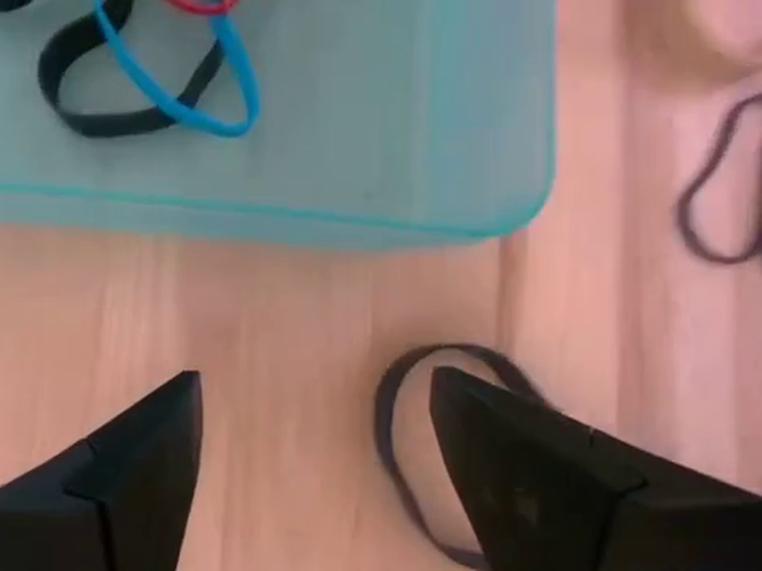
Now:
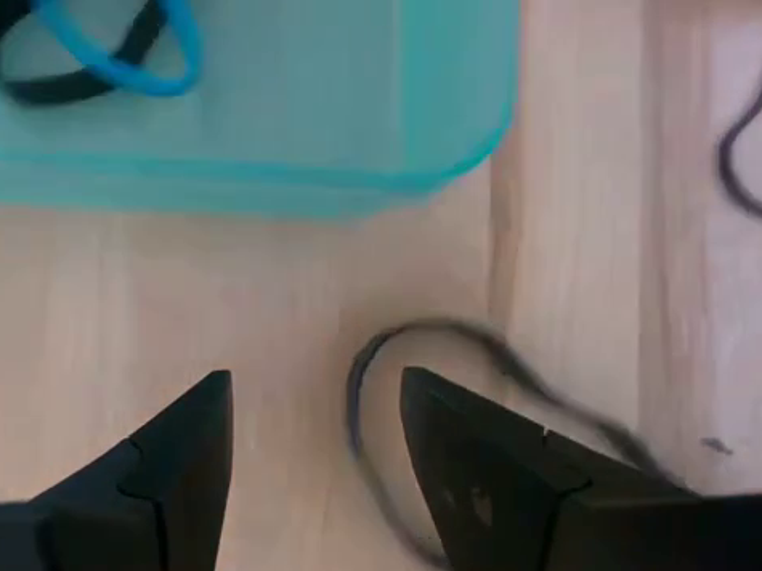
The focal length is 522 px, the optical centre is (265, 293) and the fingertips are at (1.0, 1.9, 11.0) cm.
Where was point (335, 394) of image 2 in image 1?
[365, 409]
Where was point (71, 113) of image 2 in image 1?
[130, 146]
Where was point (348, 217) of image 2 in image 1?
[381, 255]
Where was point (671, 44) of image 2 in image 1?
[643, 117]
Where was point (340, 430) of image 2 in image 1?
[371, 443]
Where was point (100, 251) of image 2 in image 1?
[152, 272]
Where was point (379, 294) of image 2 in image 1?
[405, 323]
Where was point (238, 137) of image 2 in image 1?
[286, 177]
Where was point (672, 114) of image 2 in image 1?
[644, 177]
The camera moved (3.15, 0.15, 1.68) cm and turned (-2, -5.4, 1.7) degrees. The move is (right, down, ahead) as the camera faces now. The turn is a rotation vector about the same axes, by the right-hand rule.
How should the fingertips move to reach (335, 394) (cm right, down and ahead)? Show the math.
Same point in image 1: (365, 409)
Lens distortion: small
With the camera's turn undone = (365, 409) rotated by (2, 5.4, -1.7) degrees = (419, 389)
Shift in x = 419 - 335 = 84 px
Pixels from centre = 419 - 265 = 154 px
Depth = (focal length * move right - pixels from centre * move ahead) / shift = (522 * 3.15 - 154 * 1.68) / 84 = (1644.3 - 258.72) / 84 = 1385.58 / 84 = 16.5 cm
Right of the camera = (x - centre x) * depth / focal length = (335 - 265) * 16.5 / 522 = 2.2 cm
Down from the camera = (y - centre y) * depth / focal length = (394 - 293) * 16.5 / 522 = 3.2 cm
From the fingertips = (right, down, depth) - fingertips = (2.2, 3.2, 16.5) - (1.0, 1.9, 11.0) = (1.2, 1.3, 5.5) cm
Is that point where the fingertips would close? no
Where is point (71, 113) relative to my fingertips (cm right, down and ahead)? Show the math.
Same point in image 1: (130, 146)
Lens distortion: small
With the camera's turn undone = (130, 146) rotated by (2, 5.4, -1.7) degrees = (176, 133)
Shift in x = 176 - 71 = 105 px
Pixels from centre = 176 - 265 = -89 px
Depth = (focal length * move right - pixels from centre * move ahead) / shift = (522 * 3.15 - (-89) * 1.68) / 105 = (1644.3 - (-149.52)) / 105 = 1793.82 / 105 = 17.1 cm
Right of the camera = (x - centre x) * depth / focal length = (71 - 265) * 17.1 / 522 = -6.4 cm
Down from the camera = (y - centre y) * depth / focal length = (113 - 293) * 17.1 / 522 = -5.9 cm
From the fingertips = (right, down, depth) - fingertips = (-6.4, -5.9, 17.1) - (1.0, 1.9, 11.0) = (-7.4, -7.8, 6.1) cm
Is that point where the fingertips would close? no
